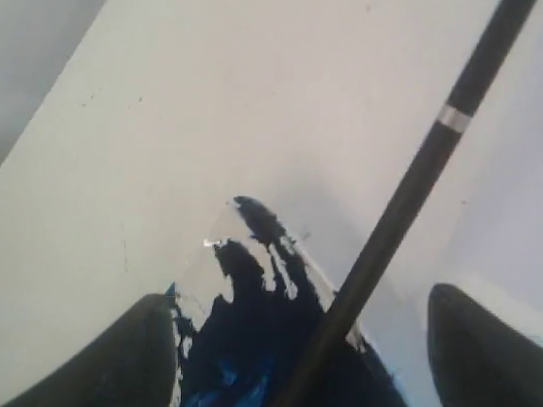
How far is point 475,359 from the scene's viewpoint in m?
0.084

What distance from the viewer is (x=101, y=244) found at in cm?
48.3

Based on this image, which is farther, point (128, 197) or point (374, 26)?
point (128, 197)

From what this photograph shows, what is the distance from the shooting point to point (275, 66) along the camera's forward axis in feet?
0.960

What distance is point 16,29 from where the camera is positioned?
63.1cm

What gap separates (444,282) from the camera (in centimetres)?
19.9

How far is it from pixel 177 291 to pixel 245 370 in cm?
8.4

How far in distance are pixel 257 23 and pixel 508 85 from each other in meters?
0.171

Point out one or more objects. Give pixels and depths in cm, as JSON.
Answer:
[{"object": "brush", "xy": [413, 184], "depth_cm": 21.0}]

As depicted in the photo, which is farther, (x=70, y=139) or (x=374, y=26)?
(x=70, y=139)

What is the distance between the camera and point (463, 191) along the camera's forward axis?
195mm

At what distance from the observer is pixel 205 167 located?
34.8cm

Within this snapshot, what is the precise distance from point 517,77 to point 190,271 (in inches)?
9.25

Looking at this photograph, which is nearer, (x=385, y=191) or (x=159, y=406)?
(x=159, y=406)

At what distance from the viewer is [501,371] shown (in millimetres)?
78

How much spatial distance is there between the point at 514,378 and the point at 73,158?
22.10 inches

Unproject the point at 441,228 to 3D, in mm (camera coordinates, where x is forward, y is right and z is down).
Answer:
(202, 68, 10)

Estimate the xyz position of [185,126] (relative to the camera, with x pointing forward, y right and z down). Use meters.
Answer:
(0.374, -0.063, -0.056)
